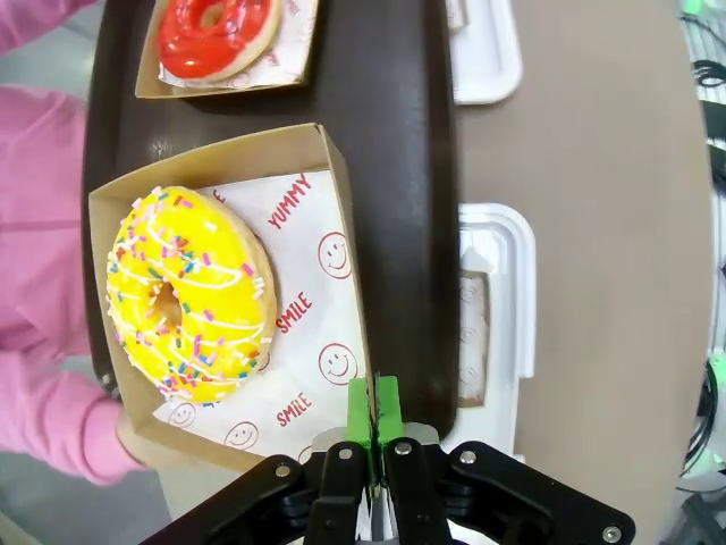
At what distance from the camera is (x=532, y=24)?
1.255ft

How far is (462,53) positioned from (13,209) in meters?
0.530

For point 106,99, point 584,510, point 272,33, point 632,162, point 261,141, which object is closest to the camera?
point 584,510

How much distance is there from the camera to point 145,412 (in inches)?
8.63

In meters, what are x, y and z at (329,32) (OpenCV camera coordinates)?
(-0.021, -0.157, 0.230)

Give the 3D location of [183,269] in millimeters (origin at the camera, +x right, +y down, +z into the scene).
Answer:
(-71, -3, 153)

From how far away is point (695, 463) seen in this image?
0.485 meters

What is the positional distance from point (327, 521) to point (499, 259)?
1.219 ft

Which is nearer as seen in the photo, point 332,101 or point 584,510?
point 584,510

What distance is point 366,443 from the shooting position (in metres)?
0.109

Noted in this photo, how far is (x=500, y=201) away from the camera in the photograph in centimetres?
41.5

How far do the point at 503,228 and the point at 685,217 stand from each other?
0.236m

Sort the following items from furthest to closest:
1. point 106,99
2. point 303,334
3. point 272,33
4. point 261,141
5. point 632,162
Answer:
1. point 632,162
2. point 106,99
3. point 272,33
4. point 303,334
5. point 261,141

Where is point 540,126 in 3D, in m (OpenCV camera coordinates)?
(0.193, -0.164, 0.397)

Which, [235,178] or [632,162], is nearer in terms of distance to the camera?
[235,178]

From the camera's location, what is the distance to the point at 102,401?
27.9 centimetres

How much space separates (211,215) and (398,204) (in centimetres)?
11.2

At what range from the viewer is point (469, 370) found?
420mm

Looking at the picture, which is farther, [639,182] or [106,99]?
[639,182]

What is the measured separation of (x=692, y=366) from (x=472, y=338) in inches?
11.76

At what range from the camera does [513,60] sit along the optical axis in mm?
370

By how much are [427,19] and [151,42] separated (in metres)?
0.194

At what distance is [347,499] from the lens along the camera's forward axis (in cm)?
8.1
